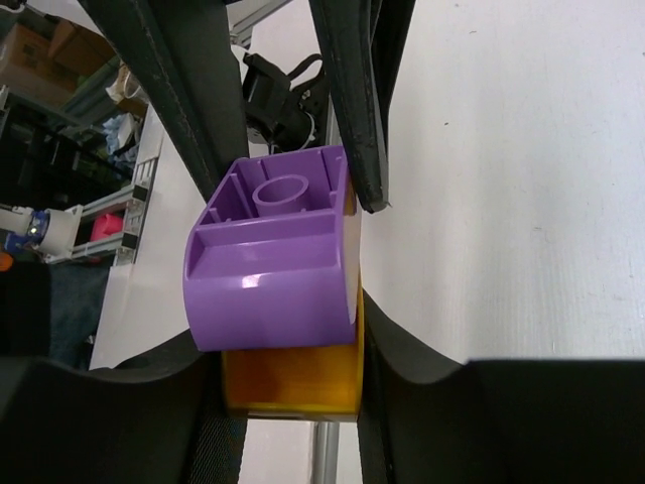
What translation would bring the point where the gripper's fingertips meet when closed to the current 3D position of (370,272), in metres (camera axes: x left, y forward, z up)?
(-0.061, 0.303, -0.012)

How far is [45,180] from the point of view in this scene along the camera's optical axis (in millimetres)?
2055

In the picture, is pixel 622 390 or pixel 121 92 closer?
pixel 622 390

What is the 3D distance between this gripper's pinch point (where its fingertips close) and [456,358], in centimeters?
26.9

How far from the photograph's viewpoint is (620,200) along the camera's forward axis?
320 millimetres

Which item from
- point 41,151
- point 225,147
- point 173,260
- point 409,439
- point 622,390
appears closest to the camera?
point 622,390

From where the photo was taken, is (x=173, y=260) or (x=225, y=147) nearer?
(x=225, y=147)

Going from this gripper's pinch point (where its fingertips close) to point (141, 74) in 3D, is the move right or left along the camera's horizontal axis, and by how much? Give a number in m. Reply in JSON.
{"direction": "left", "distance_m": 0.034}

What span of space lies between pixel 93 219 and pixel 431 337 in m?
0.930

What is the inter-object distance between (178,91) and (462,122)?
1.317 feet

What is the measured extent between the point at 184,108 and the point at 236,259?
0.040 meters

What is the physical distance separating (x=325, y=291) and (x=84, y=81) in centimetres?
471.2

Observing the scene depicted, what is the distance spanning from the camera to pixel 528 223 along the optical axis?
1.181 ft

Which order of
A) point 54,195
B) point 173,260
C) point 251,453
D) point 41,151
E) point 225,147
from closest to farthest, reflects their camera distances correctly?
point 225,147, point 251,453, point 173,260, point 41,151, point 54,195

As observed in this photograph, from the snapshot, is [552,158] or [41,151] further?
[41,151]

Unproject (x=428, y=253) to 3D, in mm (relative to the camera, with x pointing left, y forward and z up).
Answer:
(-111, 414, -6)

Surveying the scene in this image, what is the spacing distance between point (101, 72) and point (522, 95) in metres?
4.152

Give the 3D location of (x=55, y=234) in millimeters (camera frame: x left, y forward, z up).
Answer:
(659, 965, 34)

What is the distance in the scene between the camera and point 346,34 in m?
0.077

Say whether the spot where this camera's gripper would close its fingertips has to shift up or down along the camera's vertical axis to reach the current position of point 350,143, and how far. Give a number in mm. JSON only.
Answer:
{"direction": "up", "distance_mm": 40}

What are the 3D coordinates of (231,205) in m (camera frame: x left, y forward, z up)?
(0.022, 0.095, 0.010)

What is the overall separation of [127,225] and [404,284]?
0.678 meters

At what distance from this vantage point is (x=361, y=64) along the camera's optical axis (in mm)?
80

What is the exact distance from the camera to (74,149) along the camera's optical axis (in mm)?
2253

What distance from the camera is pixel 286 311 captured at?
71 millimetres

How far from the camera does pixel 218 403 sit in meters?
0.085

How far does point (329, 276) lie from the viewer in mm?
68
